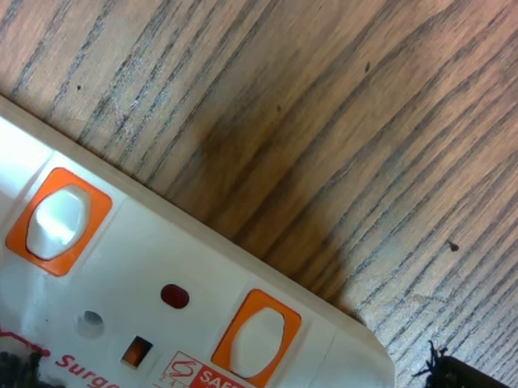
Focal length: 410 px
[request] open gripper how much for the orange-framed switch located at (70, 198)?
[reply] 16 mm
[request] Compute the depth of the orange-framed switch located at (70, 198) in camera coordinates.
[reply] 95 mm
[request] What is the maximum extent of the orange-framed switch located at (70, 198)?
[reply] 22 mm
